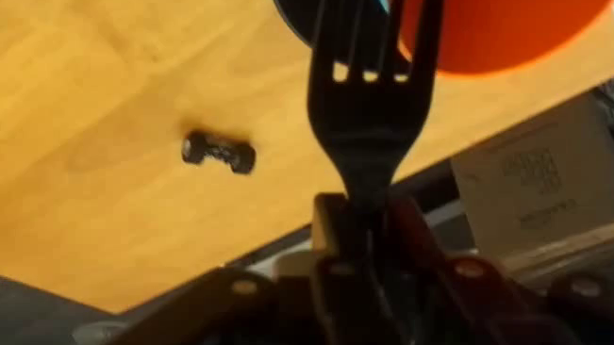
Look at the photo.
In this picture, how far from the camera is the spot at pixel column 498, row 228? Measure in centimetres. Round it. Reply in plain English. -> The spot at pixel column 498, row 228 is at a depth of 146 cm.
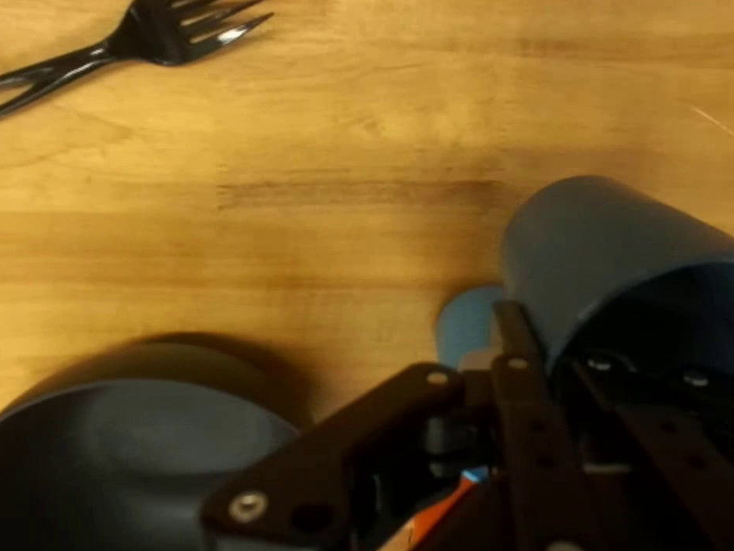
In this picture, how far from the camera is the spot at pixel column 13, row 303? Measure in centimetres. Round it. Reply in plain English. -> The spot at pixel column 13, row 303 is at a depth of 29 cm.
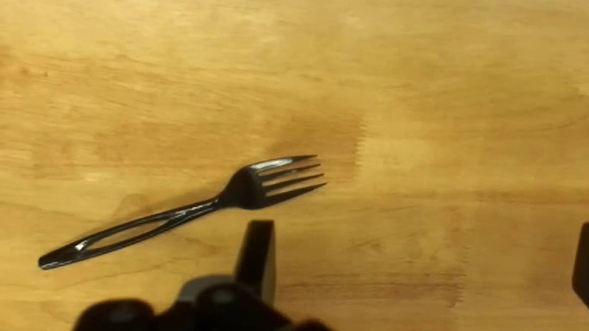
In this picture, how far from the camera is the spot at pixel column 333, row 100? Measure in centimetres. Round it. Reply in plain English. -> The spot at pixel column 333, row 100 is at a depth of 35 cm.
